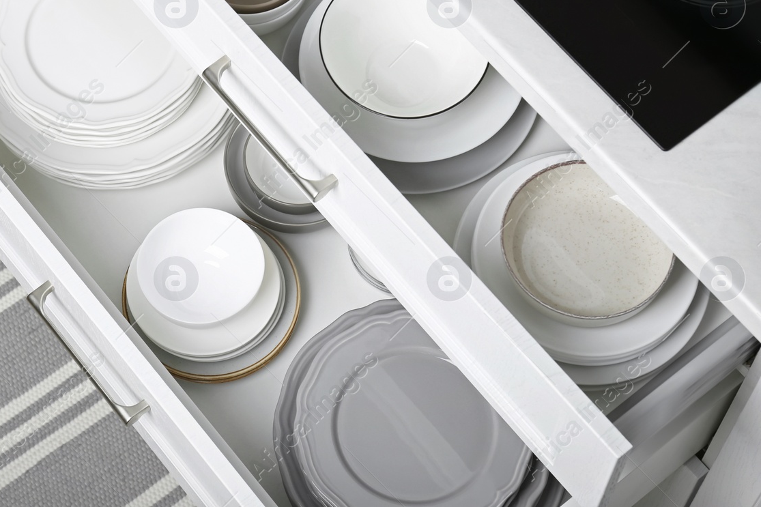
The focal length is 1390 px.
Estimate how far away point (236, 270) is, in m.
1.497
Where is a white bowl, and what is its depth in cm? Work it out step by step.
Pixel: (405, 130)
Opposite edges: (298, 67), (491, 137)
Span in pixels = √((491 − 298)² + (137 − 67)²) = 205 px
Actual span ≈ 19.2 cm
Distance from the camera = focal length × actual span ÷ span in pixels = 1390 × 19.2 ÷ 205 = 130.2 cm
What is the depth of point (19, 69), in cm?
149.8
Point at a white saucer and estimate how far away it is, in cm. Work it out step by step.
Pixel: (546, 326)
Opposite edges: (467, 210), (651, 348)
Span in pixels = √((651 − 467)² + (348 − 210)²) = 230 px
Actual span ≈ 20.5 cm
Distance from the camera = focal length × actual span ÷ span in pixels = 1390 × 20.5 ÷ 230 = 123.9 cm
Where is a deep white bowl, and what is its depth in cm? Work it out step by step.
Pixel: (396, 50)
Opposite edges: (333, 2), (464, 97)
Span in pixels = √((464 − 333)² + (97 − 2)²) = 162 px
Actual span ≈ 15.8 cm
Distance from the camera = focal length × actual span ÷ span in pixels = 1390 × 15.8 ÷ 162 = 135.6 cm
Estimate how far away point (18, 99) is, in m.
1.475
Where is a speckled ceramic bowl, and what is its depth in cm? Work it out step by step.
Pixel: (581, 248)
Opposite edges: (515, 192), (644, 305)
Span in pixels = √((644 − 515)² + (305 − 192)²) = 171 px
Actual span ≈ 16.0 cm
Distance from the camera = focal length × actual span ÷ span in pixels = 1390 × 16.0 ÷ 171 = 130.1 cm
